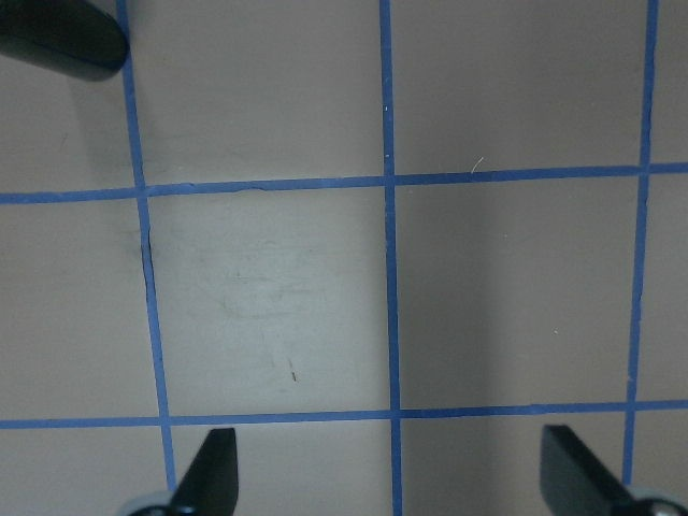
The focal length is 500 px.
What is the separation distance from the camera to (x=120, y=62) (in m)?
0.460

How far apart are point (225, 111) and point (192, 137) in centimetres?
4.0

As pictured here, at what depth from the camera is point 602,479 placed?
11.4 centimetres

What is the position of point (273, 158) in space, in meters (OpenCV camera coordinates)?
(-0.072, -0.094, 0.475)

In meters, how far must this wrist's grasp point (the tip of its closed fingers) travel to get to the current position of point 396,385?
0.359

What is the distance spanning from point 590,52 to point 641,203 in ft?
0.492

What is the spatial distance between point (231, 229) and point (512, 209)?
0.273 meters

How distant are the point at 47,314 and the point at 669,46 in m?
0.652

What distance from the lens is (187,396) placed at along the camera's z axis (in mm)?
516

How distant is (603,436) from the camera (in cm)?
51.4

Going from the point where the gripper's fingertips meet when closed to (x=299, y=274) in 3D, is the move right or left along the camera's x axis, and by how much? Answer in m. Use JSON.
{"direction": "left", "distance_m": 0.061}

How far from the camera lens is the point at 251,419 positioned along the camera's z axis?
51.9 cm

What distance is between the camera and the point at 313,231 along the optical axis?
486 millimetres

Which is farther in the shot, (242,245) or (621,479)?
(621,479)

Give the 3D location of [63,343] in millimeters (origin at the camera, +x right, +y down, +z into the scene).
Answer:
(-292, 89, 509)

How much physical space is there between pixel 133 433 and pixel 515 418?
15.73 inches

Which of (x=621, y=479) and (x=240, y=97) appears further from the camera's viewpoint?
(x=621, y=479)

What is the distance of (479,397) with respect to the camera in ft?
1.673

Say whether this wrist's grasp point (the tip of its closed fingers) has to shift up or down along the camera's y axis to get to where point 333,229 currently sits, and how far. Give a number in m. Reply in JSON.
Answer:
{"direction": "up", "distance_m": 0.085}

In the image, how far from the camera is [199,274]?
495 millimetres

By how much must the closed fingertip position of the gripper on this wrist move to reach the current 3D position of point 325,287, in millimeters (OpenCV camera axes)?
(-35, -28, 334)

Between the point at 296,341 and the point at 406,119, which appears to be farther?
the point at 296,341

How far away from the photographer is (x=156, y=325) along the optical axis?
0.504 m

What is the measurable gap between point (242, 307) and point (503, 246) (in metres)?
0.265

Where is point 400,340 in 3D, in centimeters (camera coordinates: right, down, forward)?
(5.2, 8.4, 50.2)
